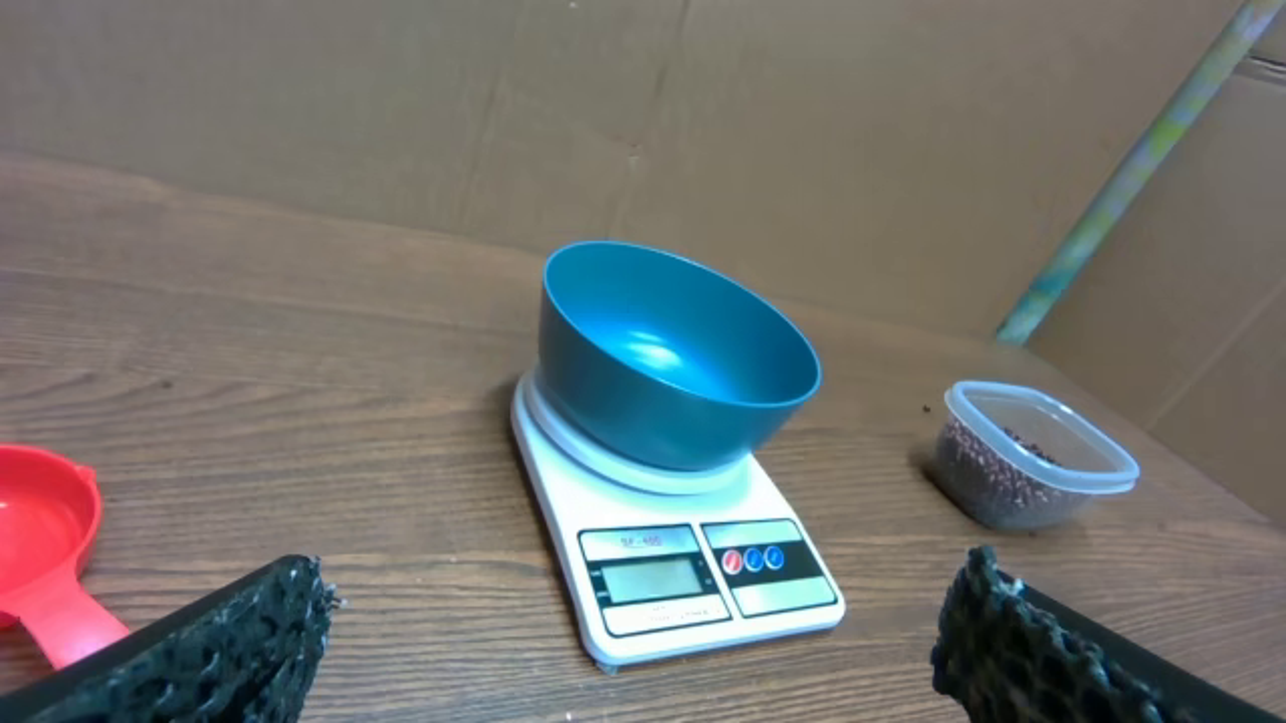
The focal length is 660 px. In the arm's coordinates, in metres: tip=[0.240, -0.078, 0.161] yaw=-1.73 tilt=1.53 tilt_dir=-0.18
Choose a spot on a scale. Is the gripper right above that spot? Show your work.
Scale: at (694, 569)
Spot straight below the gripper: below the picture
Offset right in the picture: about 0.085 m
Offset up in the picture: about 0.169 m
Picture right, in the arm's axes = (cos(yaw), sin(yaw)) = (cos(-1.73), sin(-1.73)) = (-0.159, -0.987)
Picture up, in the arm's axes = (-sin(yaw), cos(yaw)) = (0.987, -0.159)
Move = offset right * picture right + offset up * picture up = 0.085 * (-0.159, -0.987) + 0.169 * (0.987, -0.159) = (0.153, -0.111) m
New position = tip + move = (0.240, -0.078) + (0.153, -0.111) = (0.393, -0.189) m
Length of the move = sqrt(0.153^2 + (-0.111)^2) = 0.189 m
Lined up (within 0.02 m)? 0.189 >= 0.02, so no
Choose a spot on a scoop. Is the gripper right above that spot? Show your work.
Scoop: at (51, 503)
Spot straight below the gripper: below the picture
Offset right in the picture: about -0.172 m
Offset up in the picture: about 0.115 m
Picture right, in the arm's axes = (cos(yaw), sin(yaw)) = (cos(-1.73), sin(-1.73)) = (-0.159, -0.987)
Picture up, in the arm's axes = (-sin(yaw), cos(yaw)) = (0.987, -0.159)
Move = offset right * picture right + offset up * picture up = -0.172 * (-0.159, -0.987) + 0.115 * (0.987, -0.159) = (0.141, 0.151) m
New position = tip + move = (0.240, -0.078) + (0.141, 0.151) = (0.381, 0.073) m
Length of the move = sqrt(0.141^2 + 0.151^2) = 0.207 m
Lined up (within 0.02 m)? 0.207 >= 0.02, so no
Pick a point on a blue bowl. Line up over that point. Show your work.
Blue bowl: at (650, 394)
Spot straight below the gripper: below the picture
Offset right in the picture: about 0.033 m
Offset up in the picture: about 0.196 m
Picture right, in the arm's axes = (cos(yaw), sin(yaw)) = (cos(-1.73), sin(-1.73)) = (-0.159, -0.987)
Picture up, in the arm's axes = (-sin(yaw), cos(yaw)) = (0.987, -0.159)
Move = offset right * picture right + offset up * picture up = 0.033 * (-0.159, -0.987) + 0.196 * (0.987, -0.159) = (0.188, -0.064) m
New position = tip + move = (0.240, -0.078) + (0.188, -0.064) = (0.428, -0.142) m
Length of the move = sqrt(0.188^2 + (-0.064)^2) = 0.199 m
Lined up to begin with (within 0.02 m)? 0.199 >= 0.02, so no
